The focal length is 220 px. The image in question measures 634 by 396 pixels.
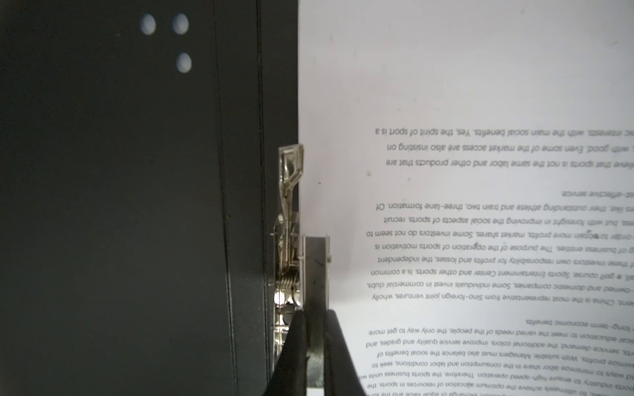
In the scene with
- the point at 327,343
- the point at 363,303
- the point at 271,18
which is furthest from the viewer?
the point at 363,303

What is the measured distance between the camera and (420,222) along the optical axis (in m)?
0.107

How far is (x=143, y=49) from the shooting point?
9.9cm

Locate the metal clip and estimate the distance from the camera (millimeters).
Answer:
(288, 240), 107 millimeters

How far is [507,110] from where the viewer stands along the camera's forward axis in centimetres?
9.6

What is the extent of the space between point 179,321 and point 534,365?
0.631ft

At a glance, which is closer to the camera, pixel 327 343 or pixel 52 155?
pixel 327 343

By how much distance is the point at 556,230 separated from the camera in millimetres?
105

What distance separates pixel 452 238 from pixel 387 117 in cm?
6.3

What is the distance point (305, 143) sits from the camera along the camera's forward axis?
10.1 cm

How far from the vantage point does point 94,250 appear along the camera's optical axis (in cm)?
11.6

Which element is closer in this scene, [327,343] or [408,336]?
[327,343]

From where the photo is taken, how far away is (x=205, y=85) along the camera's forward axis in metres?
0.100

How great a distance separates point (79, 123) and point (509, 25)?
19.5 cm

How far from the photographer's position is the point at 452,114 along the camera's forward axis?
98 millimetres

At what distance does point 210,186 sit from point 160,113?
0.038 meters

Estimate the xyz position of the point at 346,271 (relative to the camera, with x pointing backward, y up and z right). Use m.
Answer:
(-0.111, -0.035, 0.016)

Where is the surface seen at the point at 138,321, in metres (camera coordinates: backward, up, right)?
(-0.123, -0.064, -0.098)
